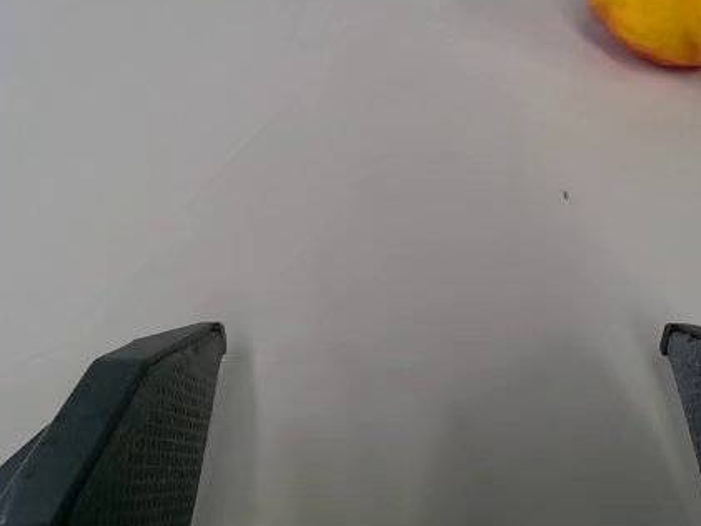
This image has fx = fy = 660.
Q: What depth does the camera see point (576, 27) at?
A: 206 mm.
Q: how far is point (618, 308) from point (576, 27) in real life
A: 122 mm.
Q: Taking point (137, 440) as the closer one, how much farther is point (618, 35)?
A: 119 mm.
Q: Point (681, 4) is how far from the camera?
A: 172 mm.
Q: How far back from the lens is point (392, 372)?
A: 111 mm.
